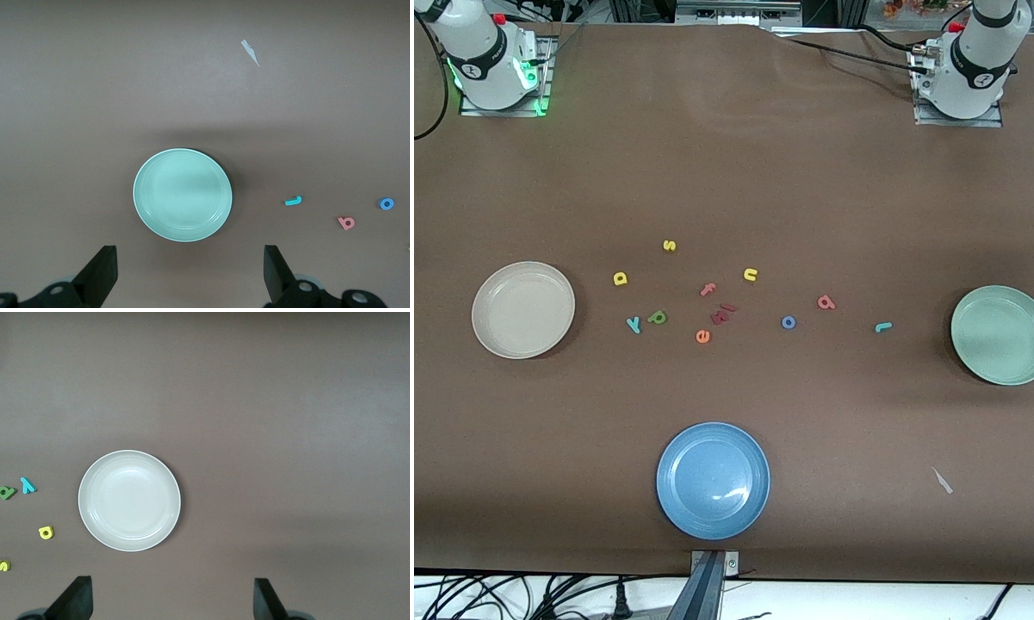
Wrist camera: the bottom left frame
Is the beige plate near column 129, row 501 sitting left or right of the fingertips?
=> Left
After a 0.6m push forward along its pointing axis, is the end effector still shy of the beige plate near column 129, row 501?
=> No
